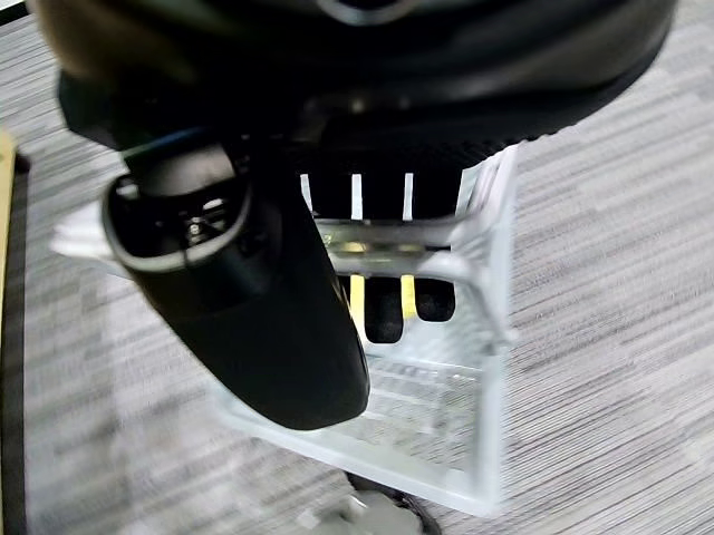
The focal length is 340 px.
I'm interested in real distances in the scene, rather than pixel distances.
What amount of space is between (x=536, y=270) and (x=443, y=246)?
2.135 feet

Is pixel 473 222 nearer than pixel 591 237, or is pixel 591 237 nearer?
pixel 473 222

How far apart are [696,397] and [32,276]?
4.645ft

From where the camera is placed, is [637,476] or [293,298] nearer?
[293,298]

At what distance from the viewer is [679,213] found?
67.0cm

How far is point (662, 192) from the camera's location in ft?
2.287

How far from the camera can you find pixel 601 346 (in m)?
0.587

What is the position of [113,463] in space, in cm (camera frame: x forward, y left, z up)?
(62.6, 45.3, -34.6)

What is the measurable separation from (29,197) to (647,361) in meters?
1.536

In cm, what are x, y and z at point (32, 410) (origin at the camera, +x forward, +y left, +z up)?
(69.6, 67.5, -27.7)

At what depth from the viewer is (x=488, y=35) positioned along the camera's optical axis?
41 mm

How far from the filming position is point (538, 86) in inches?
1.87

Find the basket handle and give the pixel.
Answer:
(445,251)

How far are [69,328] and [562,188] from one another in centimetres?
115.5

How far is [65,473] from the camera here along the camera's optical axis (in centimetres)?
63.2

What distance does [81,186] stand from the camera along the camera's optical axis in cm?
97.4

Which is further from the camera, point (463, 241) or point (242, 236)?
point (463, 241)

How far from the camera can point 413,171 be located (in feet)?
0.253
